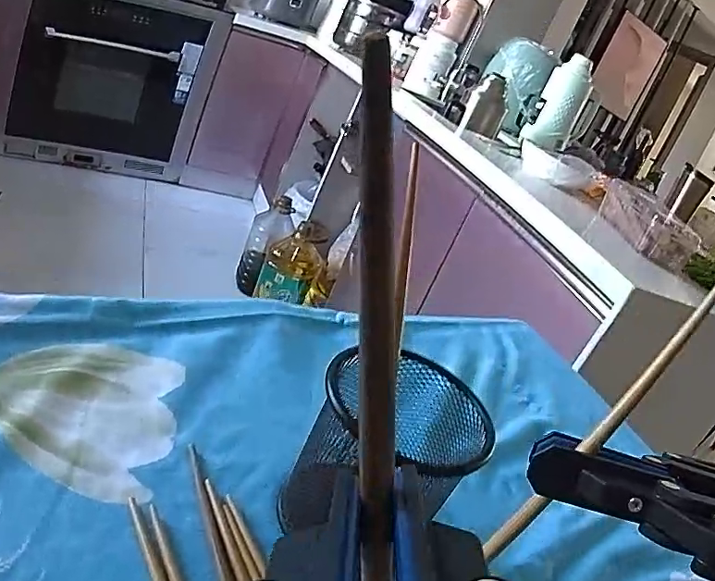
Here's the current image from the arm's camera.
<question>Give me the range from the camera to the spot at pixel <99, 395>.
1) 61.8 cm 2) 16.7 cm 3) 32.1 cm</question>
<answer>3</answer>
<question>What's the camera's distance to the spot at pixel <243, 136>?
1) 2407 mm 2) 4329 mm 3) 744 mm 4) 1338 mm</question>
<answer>1</answer>
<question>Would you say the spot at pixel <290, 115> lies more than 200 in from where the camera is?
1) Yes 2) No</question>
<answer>2</answer>
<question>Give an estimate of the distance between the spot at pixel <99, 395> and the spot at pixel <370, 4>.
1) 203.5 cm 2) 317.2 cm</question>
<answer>1</answer>
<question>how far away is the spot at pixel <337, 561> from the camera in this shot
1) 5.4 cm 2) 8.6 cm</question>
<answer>2</answer>
